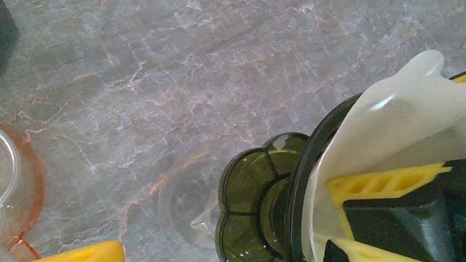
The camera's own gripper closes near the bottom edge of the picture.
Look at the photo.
I need to line up with the dripper at 251,196. How far sideways? Tell me briefly.
1.5 cm to the right, approximately.
If you want to line up with the filter at 386,119, is it a left or a right move? Answer in a sentence.
Pretty sure it's right.
In this camera frame, is the filter at 386,119 above or below where the gripper is pointing, i.e. should it move up or down? Answer in a sentence.
Go up.
Along the line the hand is pointing, how far ahead of the fingertips does the dripper at 251,196 lie? Tell me briefly.
6.6 cm.
remaining gripper advance to the filter at 386,119? Tell me briefly.
Approximately 3.5 cm.
